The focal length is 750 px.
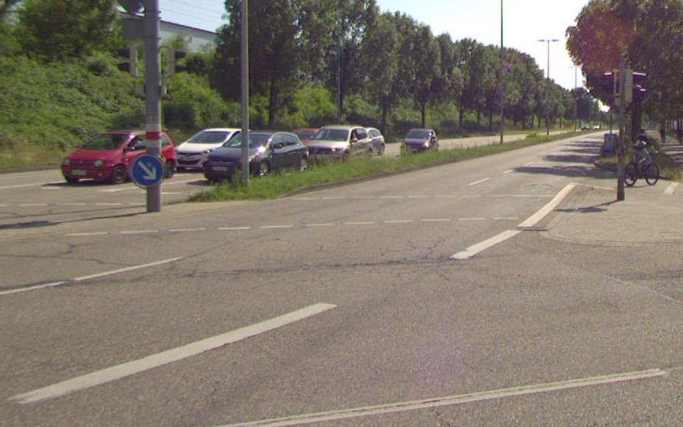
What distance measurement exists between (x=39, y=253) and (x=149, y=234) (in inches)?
70.8

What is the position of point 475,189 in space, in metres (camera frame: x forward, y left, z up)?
(19.99, -3.63, 0.61)

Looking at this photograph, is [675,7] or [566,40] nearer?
[675,7]

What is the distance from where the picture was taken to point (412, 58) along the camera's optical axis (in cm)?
7164

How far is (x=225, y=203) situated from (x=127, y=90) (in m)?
36.6

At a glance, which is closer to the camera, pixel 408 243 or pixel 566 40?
pixel 408 243

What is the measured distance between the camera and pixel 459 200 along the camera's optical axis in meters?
17.0

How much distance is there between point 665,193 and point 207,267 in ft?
46.4

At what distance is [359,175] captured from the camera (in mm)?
22489

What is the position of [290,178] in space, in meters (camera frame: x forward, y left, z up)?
(19.56, 1.23, 0.88)

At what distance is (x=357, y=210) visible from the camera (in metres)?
15.0

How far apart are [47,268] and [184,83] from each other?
162 feet

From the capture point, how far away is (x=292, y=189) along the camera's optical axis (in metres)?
18.5

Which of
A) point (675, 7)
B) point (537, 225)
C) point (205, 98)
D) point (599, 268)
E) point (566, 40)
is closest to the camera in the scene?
point (599, 268)

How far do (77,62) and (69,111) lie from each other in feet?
32.2

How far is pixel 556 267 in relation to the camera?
27.6 feet

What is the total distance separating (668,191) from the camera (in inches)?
774

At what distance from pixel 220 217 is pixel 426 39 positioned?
59.5 meters

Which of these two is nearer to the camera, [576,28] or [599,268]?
[599,268]

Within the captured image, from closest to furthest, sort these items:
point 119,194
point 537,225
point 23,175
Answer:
point 537,225, point 119,194, point 23,175

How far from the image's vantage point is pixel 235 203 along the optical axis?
16.5 m

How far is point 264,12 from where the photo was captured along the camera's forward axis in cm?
4621

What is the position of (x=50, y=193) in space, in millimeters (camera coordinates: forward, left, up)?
(18809, 6677, 509)
